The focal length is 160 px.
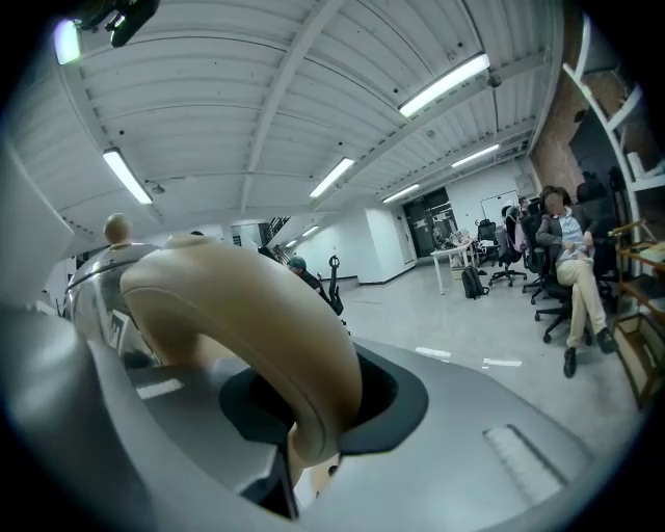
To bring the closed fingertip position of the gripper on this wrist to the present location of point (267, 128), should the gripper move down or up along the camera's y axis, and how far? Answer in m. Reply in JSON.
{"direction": "up", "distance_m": 1.561}

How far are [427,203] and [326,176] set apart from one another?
3833 millimetres

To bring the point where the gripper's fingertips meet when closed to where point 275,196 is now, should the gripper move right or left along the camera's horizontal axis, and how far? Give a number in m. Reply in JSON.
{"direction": "left", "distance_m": 1.315}

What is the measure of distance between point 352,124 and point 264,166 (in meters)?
1.57

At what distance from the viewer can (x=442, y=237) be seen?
2400mm

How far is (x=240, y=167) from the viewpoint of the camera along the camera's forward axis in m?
2.12

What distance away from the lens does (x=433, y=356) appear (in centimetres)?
114.9

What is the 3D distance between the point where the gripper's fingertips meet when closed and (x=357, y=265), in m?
5.13

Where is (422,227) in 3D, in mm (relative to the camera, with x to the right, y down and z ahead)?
(2993, -1147, 4664)

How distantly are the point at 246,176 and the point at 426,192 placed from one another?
4.93 m

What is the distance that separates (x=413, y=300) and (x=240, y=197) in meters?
4.08

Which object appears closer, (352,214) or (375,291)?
(375,291)

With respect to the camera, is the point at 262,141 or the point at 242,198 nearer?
the point at 262,141

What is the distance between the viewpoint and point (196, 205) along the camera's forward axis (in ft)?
8.57

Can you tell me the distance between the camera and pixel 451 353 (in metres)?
1.08

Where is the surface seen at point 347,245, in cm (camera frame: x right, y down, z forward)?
(56.5, -55.6, 531.2)

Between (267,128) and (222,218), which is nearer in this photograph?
(267,128)

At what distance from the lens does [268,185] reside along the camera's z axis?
9.572ft

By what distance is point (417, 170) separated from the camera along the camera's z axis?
3.59 metres

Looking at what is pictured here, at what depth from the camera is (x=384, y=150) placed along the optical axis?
7.641 feet

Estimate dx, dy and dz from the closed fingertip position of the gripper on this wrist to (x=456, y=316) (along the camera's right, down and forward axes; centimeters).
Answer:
(158.3, 63.0, 149.8)

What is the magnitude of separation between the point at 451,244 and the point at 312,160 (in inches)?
110.38

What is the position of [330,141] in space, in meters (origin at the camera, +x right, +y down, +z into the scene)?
(0.000, -1.903, 2.132)

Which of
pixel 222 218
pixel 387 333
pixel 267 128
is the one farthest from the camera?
pixel 222 218

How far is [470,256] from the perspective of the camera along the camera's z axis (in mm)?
2795

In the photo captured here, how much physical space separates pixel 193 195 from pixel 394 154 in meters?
4.04

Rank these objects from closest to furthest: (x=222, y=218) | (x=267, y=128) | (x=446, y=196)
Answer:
(x=267, y=128) → (x=222, y=218) → (x=446, y=196)
